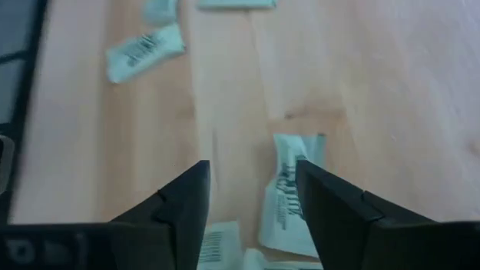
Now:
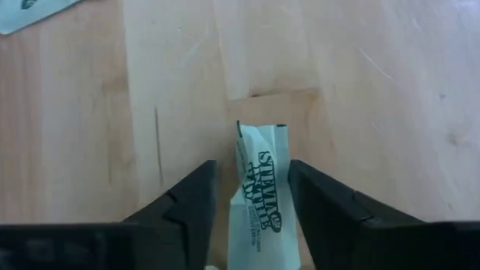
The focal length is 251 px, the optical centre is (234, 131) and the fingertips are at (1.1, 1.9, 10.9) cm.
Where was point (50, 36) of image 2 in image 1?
[144, 83]
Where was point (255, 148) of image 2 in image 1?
[291, 153]
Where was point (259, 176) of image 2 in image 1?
[293, 173]
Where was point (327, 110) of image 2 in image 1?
[350, 126]
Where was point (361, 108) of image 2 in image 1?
[380, 123]
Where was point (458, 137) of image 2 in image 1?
[476, 146]
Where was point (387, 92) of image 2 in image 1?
[403, 110]
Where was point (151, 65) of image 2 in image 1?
[212, 96]
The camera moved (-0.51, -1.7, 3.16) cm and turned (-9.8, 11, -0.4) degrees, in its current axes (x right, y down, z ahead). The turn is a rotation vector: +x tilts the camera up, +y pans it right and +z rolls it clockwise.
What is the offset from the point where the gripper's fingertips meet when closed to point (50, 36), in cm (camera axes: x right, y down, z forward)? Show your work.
Match in image 1: (144, 83)
Lens distortion: small, but the shift is too small to rely on once the turn is undone
Depth by eye: about 11.9 cm
Right of the camera: about -8.9 cm
Down from the camera: about -4.5 cm
Offset = (right, down, depth) - fingertips = (-8.9, -4.5, 11.9) - (1.1, 1.9, 10.9) = (-10.0, -6.4, 1.0) cm
Between the fingers? no
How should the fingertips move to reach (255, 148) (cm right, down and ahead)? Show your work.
Match in image 1: (291, 153)
Lens distortion: small
Corrected for the turn = (291, 153) rotated by (9.8, -11, 0.4) degrees = (242, 110)
Shift in y = 110 - 148 = -38 px
Pixels from centre = 110 - 131 = -21 px
Depth = (focal length * move down - pixels from centre * move ahead) / shift = (251 * (-1.7) - (-21) * 3.16) / (-38) = (-426.7 - (-66.36)) / (-38) = -360.34 / (-38) = 9.5 cm
Right of the camera = (x - centre x) * depth / focal length = (255 - 234) * 9.5 / 251 = 0.8 cm
Down from the camera = (y - centre y) * depth / focal length = (148 - 131) * 9.5 / 251 = 0.6 cm
Offset = (right, down, depth) - fingertips = (0.8, 0.6, 9.5) - (1.1, 1.9, 10.9) = (-0.3, -1.3, -1.4) cm
Between the fingers? maybe
